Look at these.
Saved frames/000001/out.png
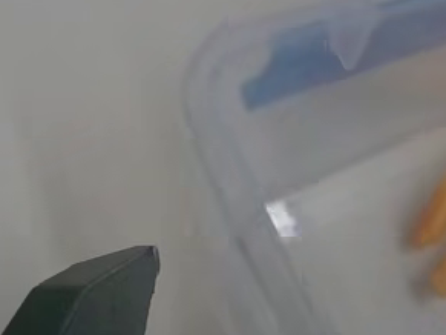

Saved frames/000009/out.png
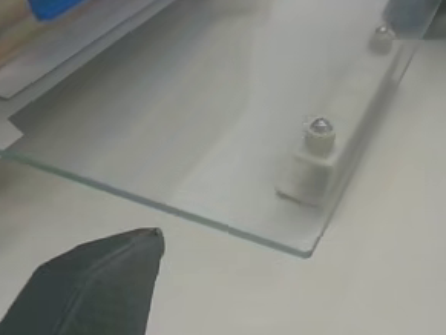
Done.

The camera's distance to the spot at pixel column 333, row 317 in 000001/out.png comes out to 15.7 cm.
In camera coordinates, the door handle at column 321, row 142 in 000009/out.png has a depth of 26.1 cm.
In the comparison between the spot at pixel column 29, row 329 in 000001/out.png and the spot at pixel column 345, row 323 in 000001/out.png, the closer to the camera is the spot at pixel column 29, row 329 in 000001/out.png.
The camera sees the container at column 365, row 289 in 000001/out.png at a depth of 16.1 cm.
